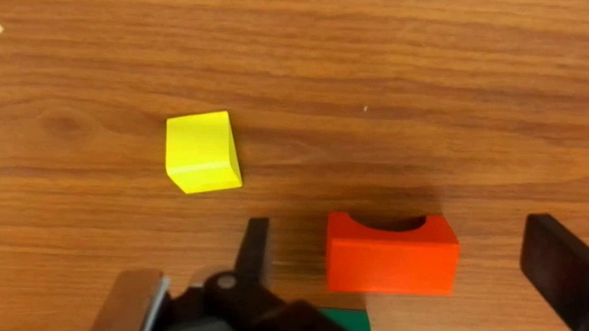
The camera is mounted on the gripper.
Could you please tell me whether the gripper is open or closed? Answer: The gripper is open.
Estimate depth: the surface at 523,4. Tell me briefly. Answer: Maybe 0.199 m.
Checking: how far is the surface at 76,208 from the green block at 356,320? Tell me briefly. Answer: I get 0.156 m.
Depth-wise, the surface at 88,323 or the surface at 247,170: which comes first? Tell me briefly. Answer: the surface at 247,170
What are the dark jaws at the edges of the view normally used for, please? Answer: Grasping and holding objects.
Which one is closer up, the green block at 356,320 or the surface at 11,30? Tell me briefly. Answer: Going with the surface at 11,30.
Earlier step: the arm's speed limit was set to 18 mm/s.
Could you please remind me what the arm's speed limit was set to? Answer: 18 mm/s.
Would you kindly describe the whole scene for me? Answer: A yellow block and a red block with a curved cut-out rest on a brown wood-grain surface. Dark gripper jaws reach in near the bottom and right edges, and part of something green shows at the bottom.
